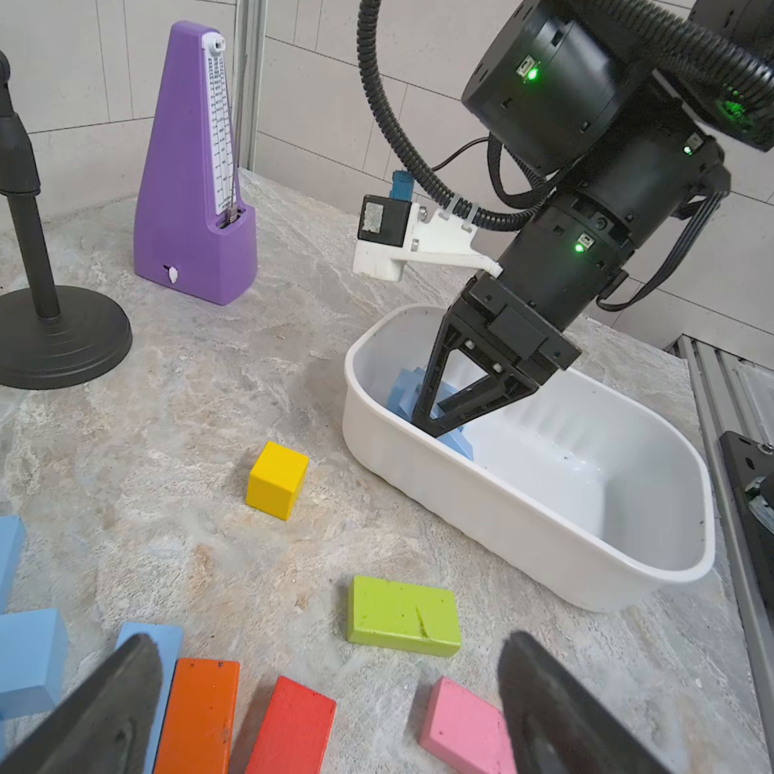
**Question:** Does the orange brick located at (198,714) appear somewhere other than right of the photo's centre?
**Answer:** Yes.

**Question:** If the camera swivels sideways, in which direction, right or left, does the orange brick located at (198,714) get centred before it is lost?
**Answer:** Left.

